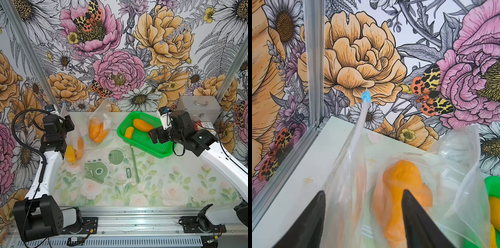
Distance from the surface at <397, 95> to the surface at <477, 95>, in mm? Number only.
214

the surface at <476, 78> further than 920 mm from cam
no

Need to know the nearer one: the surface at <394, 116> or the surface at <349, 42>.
surface at <349, 42>

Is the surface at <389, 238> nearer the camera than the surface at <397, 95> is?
yes

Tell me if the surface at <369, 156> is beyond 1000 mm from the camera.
no

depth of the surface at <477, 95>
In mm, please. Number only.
400

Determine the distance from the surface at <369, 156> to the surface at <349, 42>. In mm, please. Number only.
332

